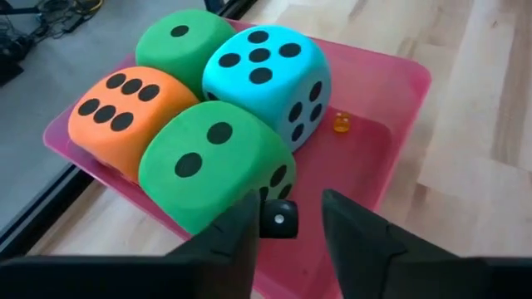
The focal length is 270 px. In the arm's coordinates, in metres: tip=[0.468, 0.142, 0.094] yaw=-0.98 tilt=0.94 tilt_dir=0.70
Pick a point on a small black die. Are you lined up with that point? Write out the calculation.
Small black die: pixel (279, 220)
Where the gripper would land if lowered straight down: (305, 258)
Offset right in the picture ~ -0.005 m
Offset up in the picture ~ -0.012 m, ignoring height (the point only appears above the landing spot because of the viewpoint)
Picture right, in the arm's axes = (cos(yaw), sin(yaw)) = (cos(-0.98), sin(-0.98)) = (0.557, -0.830)
Picture up, in the arm's axes = (-sin(yaw), cos(yaw)) = (0.830, 0.557)
Move = offset right * picture right + offset up * picture up = -0.005 * (0.557, -0.830) + (-0.012) * (0.830, 0.557) = (-0.013, -0.003) m
Target = tip + move = (0.468, 0.142) + (-0.013, -0.003) = (0.455, 0.139) m
Distance to move = sqrt((-0.013)**2 + (-0.003)**2) = 0.013 m
Lined up (within 0.02 m)? 0.013 < 0.02, so yes
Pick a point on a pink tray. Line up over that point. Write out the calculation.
Pink tray: pixel (399, 91)
Where the gripper would land if lowered straight down: (305, 258)
Offset right in the picture ~ 0.085 m
Offset up in the picture ~ 0.112 m
Picture right, in the arm's axes = (cos(yaw), sin(yaw)) = (cos(-0.98), sin(-0.98)) = (0.557, -0.830)
Picture up, in the arm's axes = (-sin(yaw), cos(yaw)) = (0.830, 0.557)
Move = offset right * picture right + offset up * picture up = 0.085 * (0.557, -0.830) + 0.112 * (0.830, 0.557) = (0.140, -0.008) m
Target = tip + move = (0.468, 0.142) + (0.140, -0.008) = (0.608, 0.134) m
Distance to move = sqrt(0.140**2 + (-0.008)**2) = 0.140 m
Lined up already (within 0.02 m)? 0.140 >= 0.02, so no
